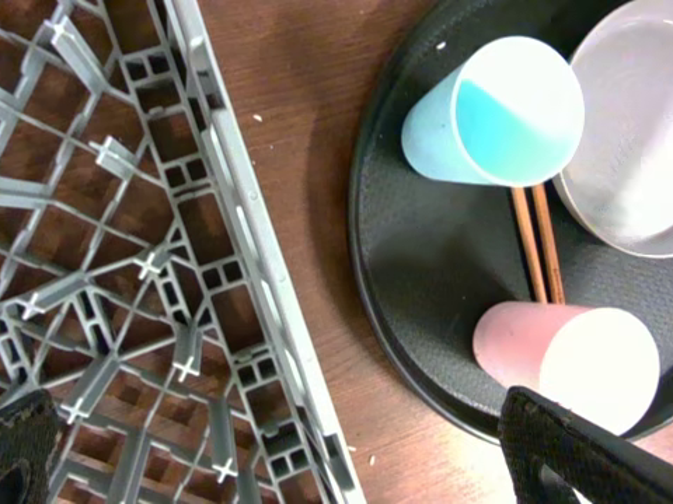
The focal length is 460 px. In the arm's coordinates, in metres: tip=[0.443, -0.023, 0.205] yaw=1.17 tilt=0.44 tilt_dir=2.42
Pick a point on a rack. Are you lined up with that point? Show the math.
Rack: at (254, 252)
Where the gripper would land: (234, 290)
Error right in the image ≈ 0.006 m
Error up in the image ≈ 0.029 m
Image right, in the arm's axes = (cos(yaw), sin(yaw)) = (cos(1.17), sin(1.17)) = (0.390, 0.921)
Image up, in the arm's axes = (-sin(yaw), cos(yaw)) = (-0.921, 0.390)
Move = error right * image right + error up * image up = 0.006 * (0.390, 0.921) + 0.029 * (-0.921, 0.390) = (-0.024, 0.017) m
Goal = tip + move = (0.443, -0.023) + (-0.024, 0.017) = (0.419, -0.006) m
Distance to move = sqrt((-0.024)^2 + 0.017^2) = 0.029 m
Lined up (within 0.02 m)? 0.029 >= 0.02, so no
